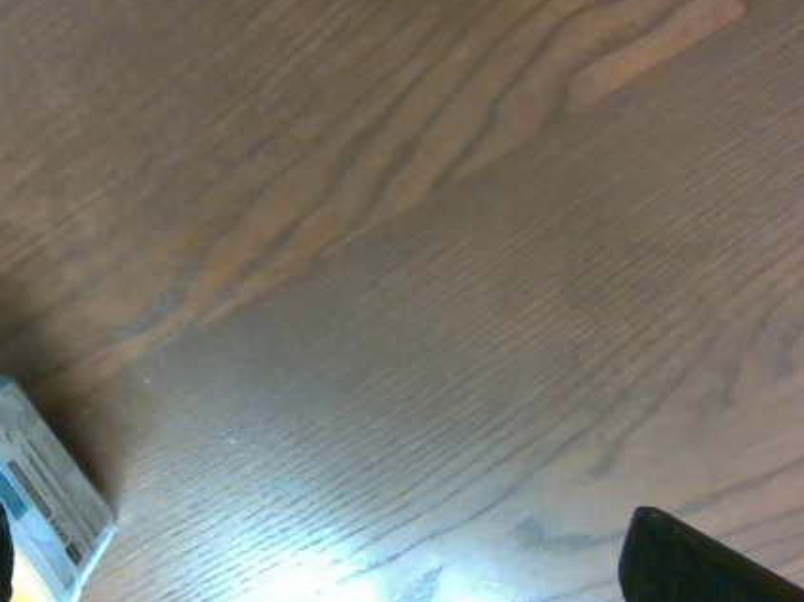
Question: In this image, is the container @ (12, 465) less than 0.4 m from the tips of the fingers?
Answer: Yes.

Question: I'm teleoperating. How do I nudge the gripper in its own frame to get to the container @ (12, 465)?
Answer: 0.139 m to the left, then 0.104 m down, then 0.157 m forward.

